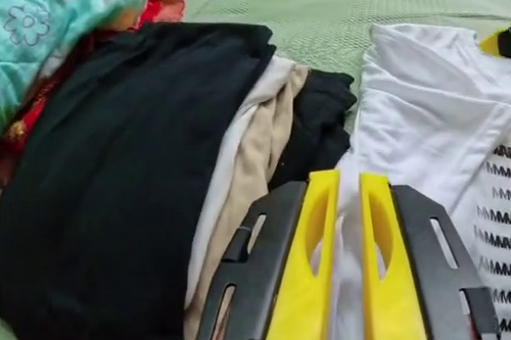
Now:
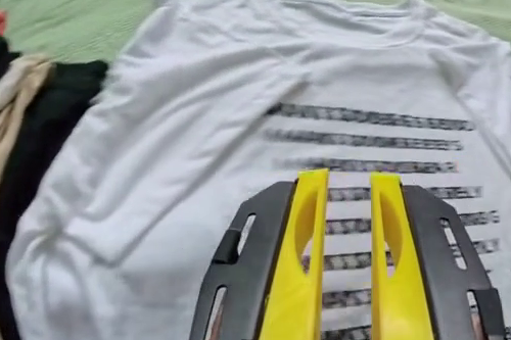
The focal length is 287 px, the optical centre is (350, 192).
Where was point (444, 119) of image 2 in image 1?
out of view
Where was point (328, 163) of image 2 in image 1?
out of view
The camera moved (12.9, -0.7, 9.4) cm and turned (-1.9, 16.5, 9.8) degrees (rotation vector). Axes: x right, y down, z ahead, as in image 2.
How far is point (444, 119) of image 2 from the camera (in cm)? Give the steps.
Match in image 1: out of view, so can't triangulate
Estimated depth ≈ 31.5 cm
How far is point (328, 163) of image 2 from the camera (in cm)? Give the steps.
Match in image 1: out of view, so can't triangulate
Estimated depth ≈ 25.0 cm
